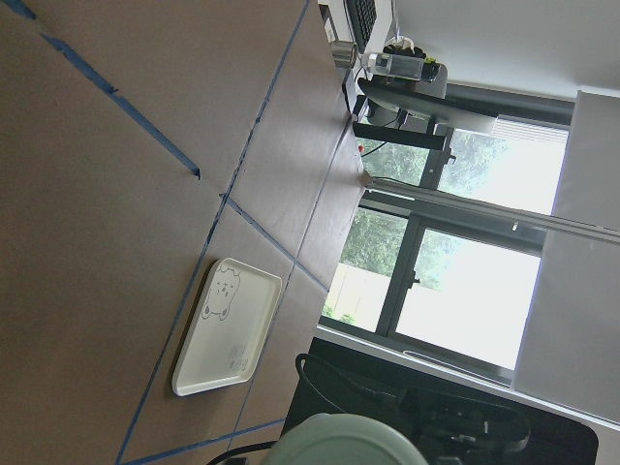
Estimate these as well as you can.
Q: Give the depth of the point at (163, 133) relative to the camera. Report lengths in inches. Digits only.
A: 20.2
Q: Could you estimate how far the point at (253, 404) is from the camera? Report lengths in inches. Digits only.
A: 40.7
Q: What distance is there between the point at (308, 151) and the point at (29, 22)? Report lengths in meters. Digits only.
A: 0.648
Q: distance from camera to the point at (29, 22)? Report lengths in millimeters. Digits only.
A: 341
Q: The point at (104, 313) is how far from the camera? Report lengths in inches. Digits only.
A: 19.6
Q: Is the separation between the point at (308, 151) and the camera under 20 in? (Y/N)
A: N
